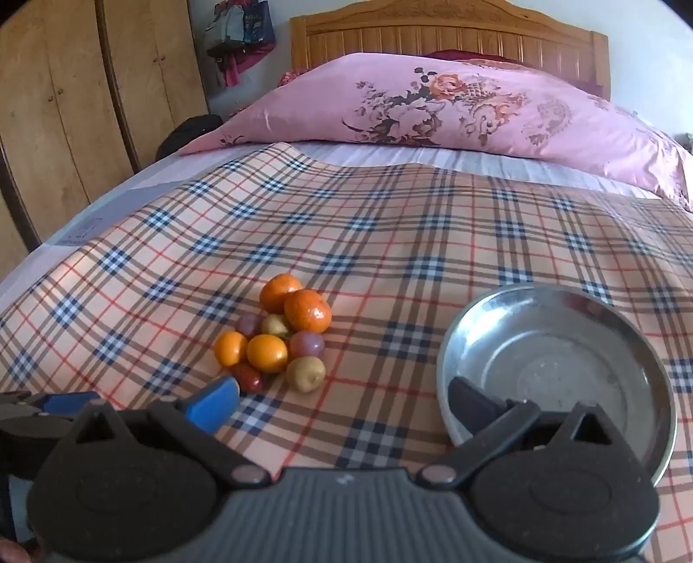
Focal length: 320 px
Query: Camera-wise, the wooden headboard at <433, 34> or the empty metal bowl at <541, 328>, which is closer?
Result: The empty metal bowl is closer to the camera.
Query: Point <515, 427> vs point <200, 57>: is the first one farther from the camera? Answer yes or no.
Result: no
Query: does the pink floral quilt at <433, 100> sit further than 0.3m away from the lens
Answer yes or no.
Result: yes
